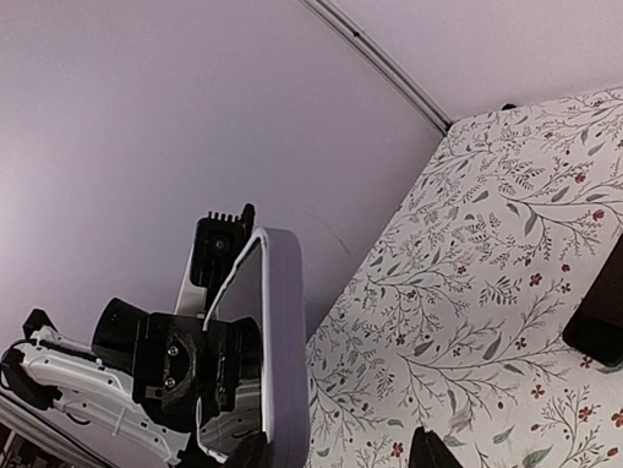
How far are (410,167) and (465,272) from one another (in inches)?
16.32

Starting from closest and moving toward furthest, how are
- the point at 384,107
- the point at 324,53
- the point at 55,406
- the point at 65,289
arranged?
the point at 55,406 < the point at 65,289 < the point at 324,53 < the point at 384,107

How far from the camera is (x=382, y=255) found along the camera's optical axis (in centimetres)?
72.8

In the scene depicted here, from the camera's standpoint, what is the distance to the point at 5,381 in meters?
0.408

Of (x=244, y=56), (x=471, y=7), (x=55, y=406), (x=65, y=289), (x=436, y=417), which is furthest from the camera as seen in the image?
(x=244, y=56)

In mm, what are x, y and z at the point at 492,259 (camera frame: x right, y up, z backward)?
(228, -31, -493)

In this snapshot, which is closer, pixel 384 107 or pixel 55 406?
pixel 55 406

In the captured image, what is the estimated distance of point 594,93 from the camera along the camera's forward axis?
0.493m

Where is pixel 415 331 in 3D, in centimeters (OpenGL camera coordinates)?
(13.8, -13.0, -53.4)

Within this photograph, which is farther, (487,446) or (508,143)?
(508,143)

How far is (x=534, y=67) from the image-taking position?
0.578 m

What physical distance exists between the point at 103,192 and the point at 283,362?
0.686 m

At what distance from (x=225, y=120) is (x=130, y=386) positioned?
511 mm

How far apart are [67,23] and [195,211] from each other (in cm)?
44.0

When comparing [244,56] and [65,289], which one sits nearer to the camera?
[65,289]

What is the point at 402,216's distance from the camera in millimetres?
752

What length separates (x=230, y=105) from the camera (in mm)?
743

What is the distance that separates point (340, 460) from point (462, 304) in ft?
0.834

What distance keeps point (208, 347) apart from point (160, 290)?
54.8 centimetres

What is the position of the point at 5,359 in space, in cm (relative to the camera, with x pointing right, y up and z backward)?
(-36.3, -14.5, -38.7)

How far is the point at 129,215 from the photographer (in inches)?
27.31

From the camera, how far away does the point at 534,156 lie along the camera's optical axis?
53.5 cm

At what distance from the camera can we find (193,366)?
8.27 inches
